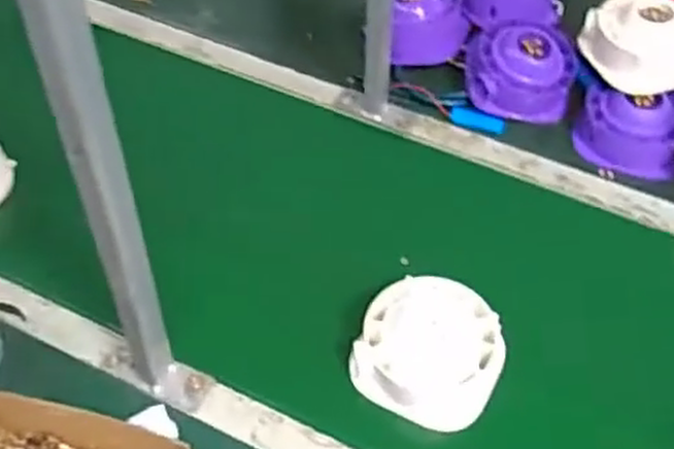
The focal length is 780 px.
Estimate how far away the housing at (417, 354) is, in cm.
76.8
